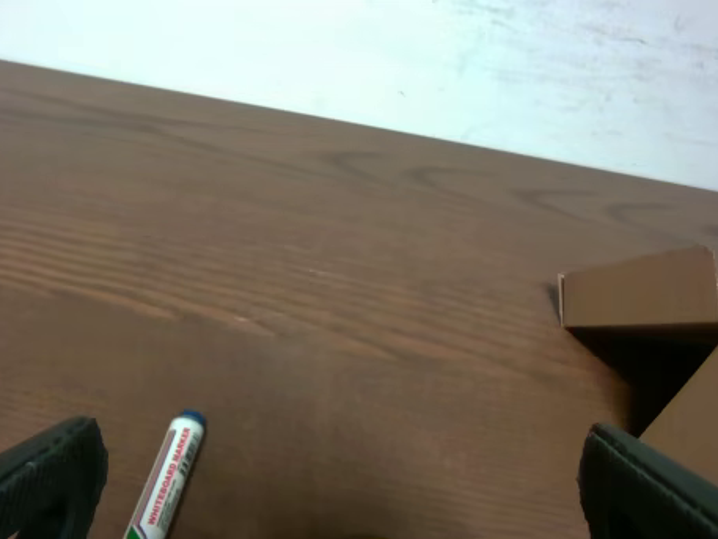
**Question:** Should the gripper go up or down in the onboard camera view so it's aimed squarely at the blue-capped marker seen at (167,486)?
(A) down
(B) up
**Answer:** A

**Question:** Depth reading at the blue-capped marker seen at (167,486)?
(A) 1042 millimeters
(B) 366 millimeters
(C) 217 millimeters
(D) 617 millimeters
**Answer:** C

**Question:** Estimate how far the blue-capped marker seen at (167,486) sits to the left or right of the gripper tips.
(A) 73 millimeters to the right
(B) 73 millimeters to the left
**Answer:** B

